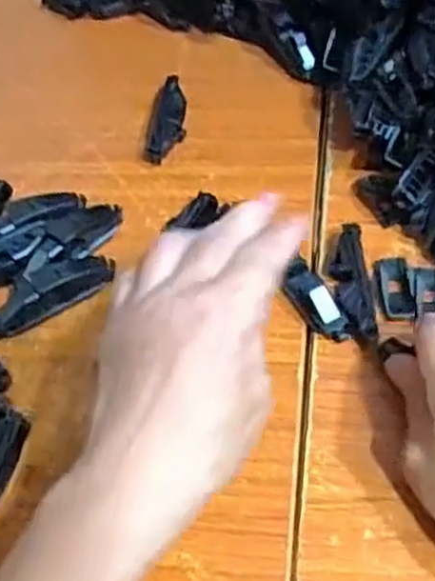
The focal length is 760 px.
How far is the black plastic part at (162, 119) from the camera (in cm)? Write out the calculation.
Endpoints: (176, 75), (155, 164)
Real size ~ 6.4 cm
Size in pixels = sqrt((176 - 155)**2 + (164 - 75)**2) = 91 px
Distance from the camera = focal length * real size / size in pixels = 760 * 6.4 / 91 = 53.5 cm
